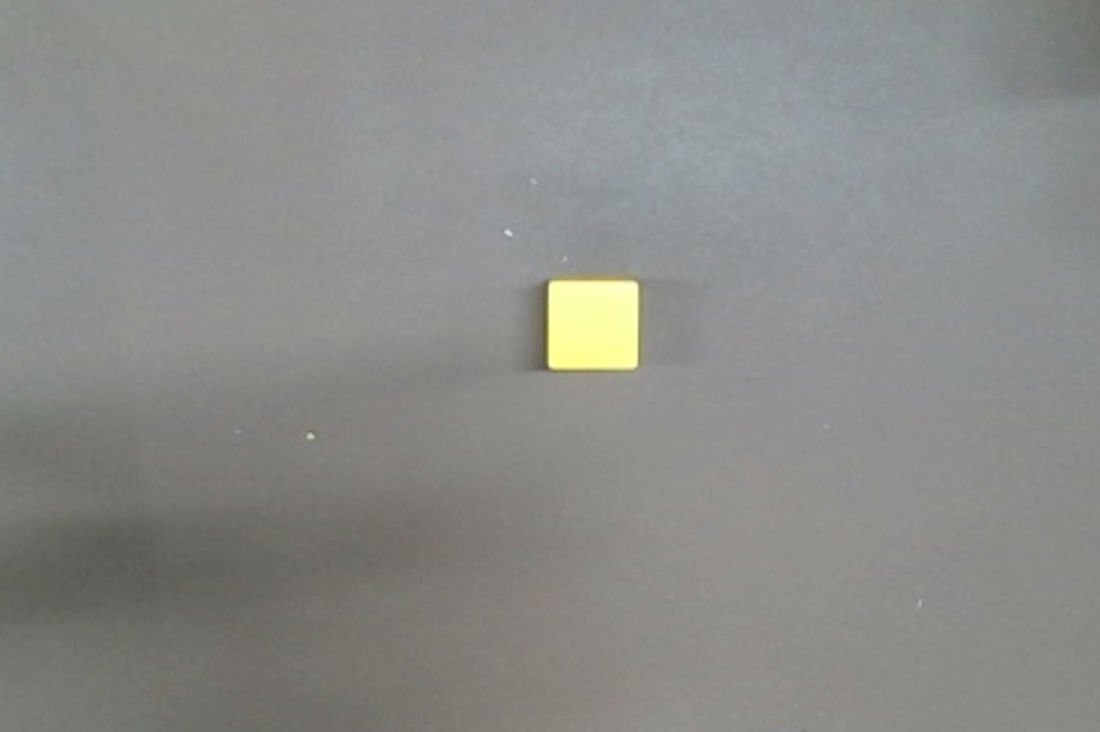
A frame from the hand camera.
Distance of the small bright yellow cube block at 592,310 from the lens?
55.9 cm
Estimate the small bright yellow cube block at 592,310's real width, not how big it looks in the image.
5.0 cm
